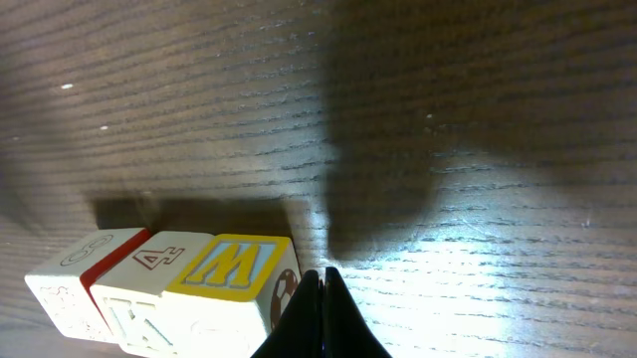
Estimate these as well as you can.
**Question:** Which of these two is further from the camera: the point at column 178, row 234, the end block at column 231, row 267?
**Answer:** the point at column 178, row 234

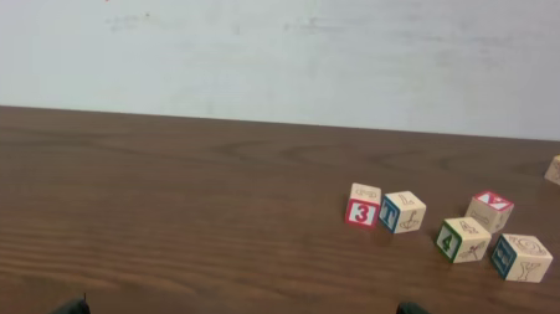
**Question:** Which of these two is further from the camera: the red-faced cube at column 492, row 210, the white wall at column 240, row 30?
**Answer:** the white wall

